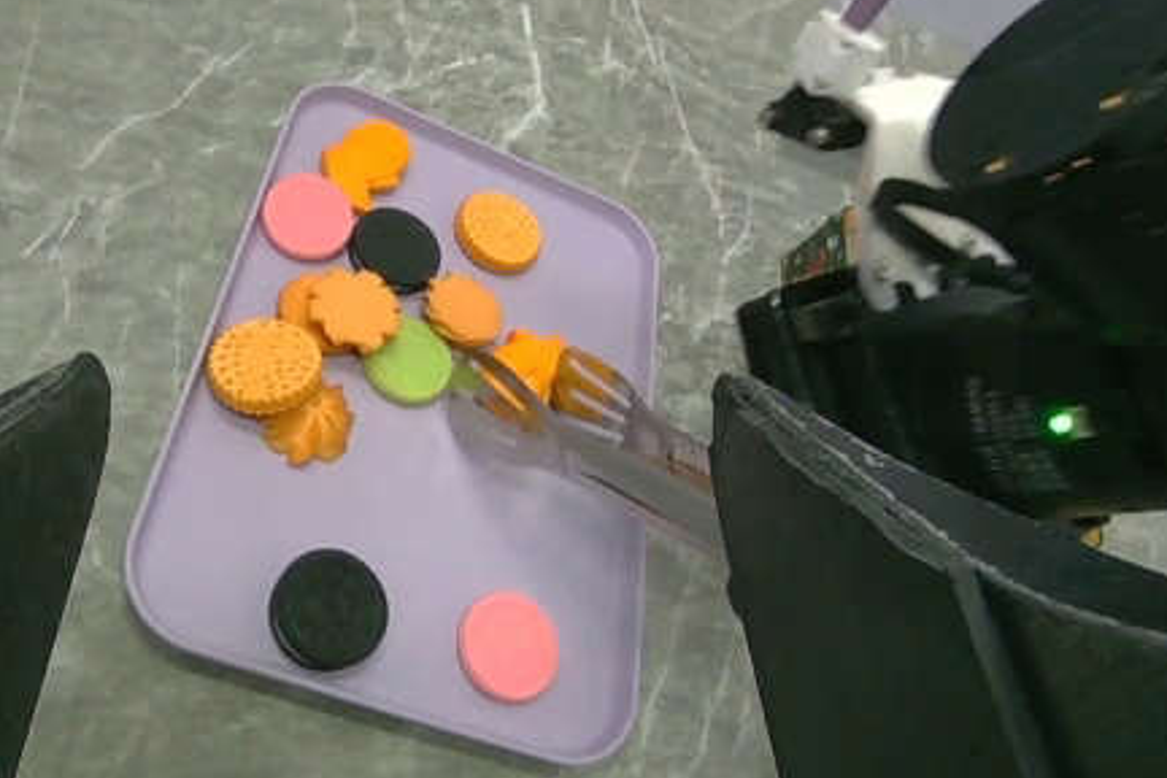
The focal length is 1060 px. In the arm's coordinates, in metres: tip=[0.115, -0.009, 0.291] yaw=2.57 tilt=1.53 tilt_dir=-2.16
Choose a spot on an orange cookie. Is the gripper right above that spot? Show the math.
Orange cookie: at (533, 366)
Going straight down, the gripper lands at: (79, 772)
Offset right in the picture ≈ 0.168 m
Offset up in the picture ≈ 0.193 m
Picture right, in the arm's axes = (cos(yaw), sin(yaw)) = (cos(2.57), sin(2.57)) = (-0.841, 0.541)
Picture up, in the arm's axes = (-sin(yaw), cos(yaw)) = (-0.541, -0.841)
Move = offset right · picture right + offset up · picture up = 0.168 · (-0.841, 0.541) + 0.193 · (-0.541, -0.841) = (-0.246, -0.071) m
Goal = tip + move = (0.115, -0.009) + (-0.246, -0.071) = (-0.131, -0.080) m
Distance to move = √((-0.246)² + (-0.071)²) = 0.256 m
Lined up (within 0.02 m)? 0.256 ≥ 0.02, so no
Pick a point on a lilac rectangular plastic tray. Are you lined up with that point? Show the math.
Lilac rectangular plastic tray: at (203, 533)
Going straight down, the gripper lands at: (79, 772)
Offset right in the picture ≈ 0.028 m
Offset up in the picture ≈ 0.089 m
Picture right, in the arm's axes = (cos(yaw), sin(yaw)) = (cos(2.57), sin(2.57)) = (-0.841, 0.541)
Picture up, in the arm's axes = (-sin(yaw), cos(yaw)) = (-0.541, -0.841)
Move = offset right · picture right + offset up · picture up = 0.028 · (-0.841, 0.541) + 0.089 · (-0.541, -0.841) = (-0.072, -0.060) m
Goal = tip + move = (0.115, -0.009) + (-0.072, -0.060) = (0.043, -0.069) m
Distance to move = √((-0.072)² + (-0.060)²) = 0.094 m
Lined up (within 0.02 m)? 0.094 ≥ 0.02, so no
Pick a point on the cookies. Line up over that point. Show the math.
Cookies: at (357, 314)
Going straight down, the gripper lands at: (79, 772)
Offset right in the picture ≈ 0.077 m
Offset up in the picture ≈ 0.193 m
Picture right, in the arm's axes = (cos(yaw), sin(yaw)) = (cos(2.57), sin(2.57)) = (-0.841, 0.541)
Picture up, in the arm's axes = (-sin(yaw), cos(yaw)) = (-0.541, -0.841)
Move = offset right · picture right + offset up · picture up = 0.077 · (-0.841, 0.541) + 0.193 · (-0.541, -0.841) = (-0.169, -0.121) m
Goal = tip + move = (0.115, -0.009) + (-0.169, -0.121) = (-0.054, -0.130) m
Distance to move = √((-0.169)² + (-0.121)²) = 0.208 m
Lined up before moving (within 0.02 m)? 0.208 ≥ 0.02, so no
